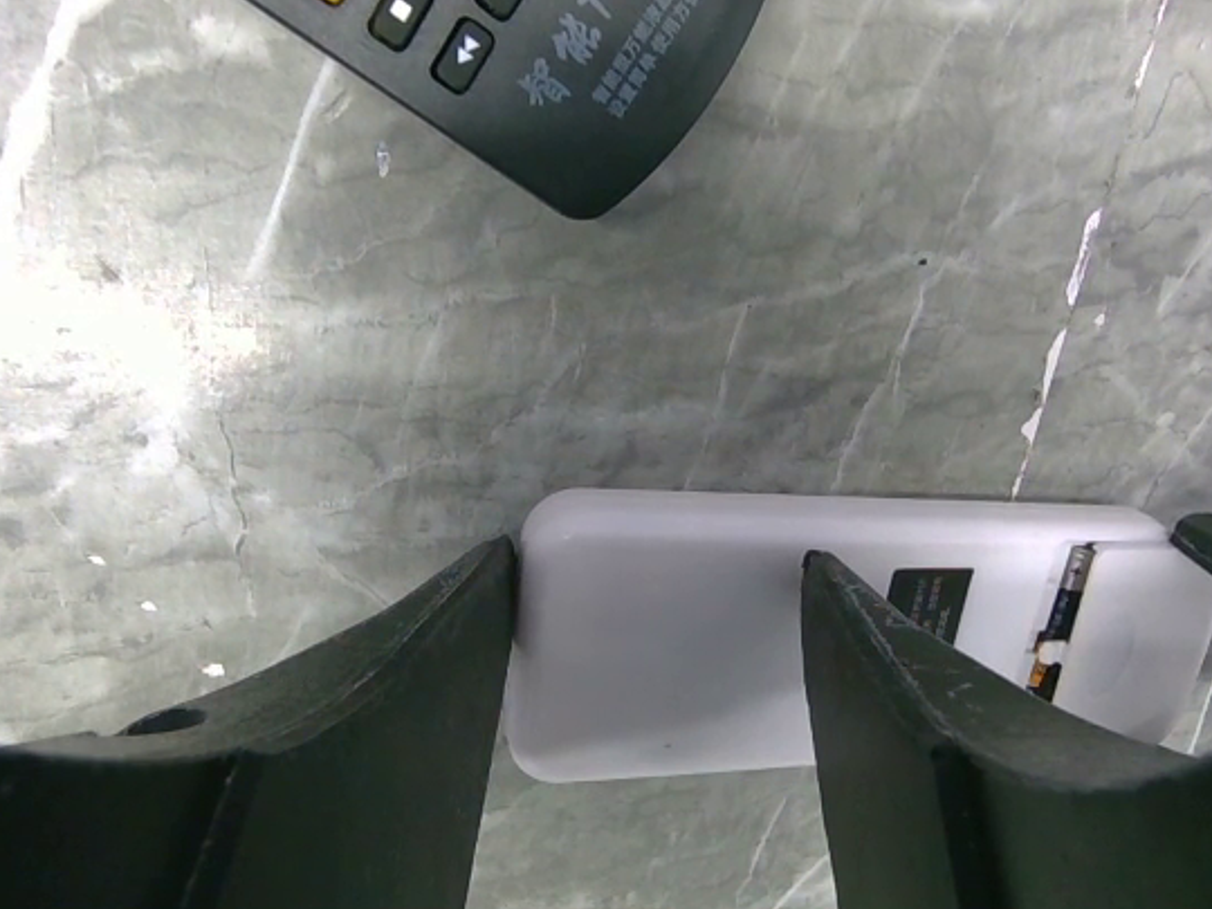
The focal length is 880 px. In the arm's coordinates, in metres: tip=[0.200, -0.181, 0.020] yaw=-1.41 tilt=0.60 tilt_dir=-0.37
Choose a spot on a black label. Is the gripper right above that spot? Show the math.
Black label: pixel (930, 598)
Going straight down, the gripper lands at: (660, 567)
Offset right in the image ≈ 0.050 m
Offset up in the image ≈ -0.011 m
Image right, in the arm's axes = (cos(yaw), sin(yaw)) = (cos(-1.41), sin(-1.41)) = (0.160, -0.987)
Image up, in the arm's axes = (-sin(yaw), cos(yaw)) = (0.987, 0.160)
Move = offset right × image right + offset up × image up = 0.050 × (0.160, -0.987) + (-0.011) × (0.987, 0.160) = (-0.003, -0.051) m
Target = tip + move = (0.200, -0.181) + (-0.003, -0.051) = (0.197, -0.232) m
Distance to move = √((-0.003)² + (-0.051)²) = 0.051 m
Lined up (within 0.02 m)? 0.051 ≥ 0.02, so no
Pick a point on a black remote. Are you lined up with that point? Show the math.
Black remote: pixel (559, 43)
Going straight down, the gripper lands at: (660, 567)
Offset right in the image ≈ -0.015 m
Offset up in the image ≈ 0.080 m
Image right, in the arm's axes = (cos(yaw), sin(yaw)) = (cos(-1.41), sin(-1.41)) = (0.160, -0.987)
Image up, in the arm's axes = (-sin(yaw), cos(yaw)) = (0.987, 0.160)
Move = offset right × image right + offset up × image up = -0.015 × (0.160, -0.987) + 0.080 × (0.987, 0.160) = (0.077, 0.028) m
Target = tip + move = (0.200, -0.181) + (0.077, 0.028) = (0.277, -0.153) m
Distance to move = √(0.077² + 0.028²) = 0.082 m
Lined up (within 0.02 m)? 0.082 ≥ 0.02, so no
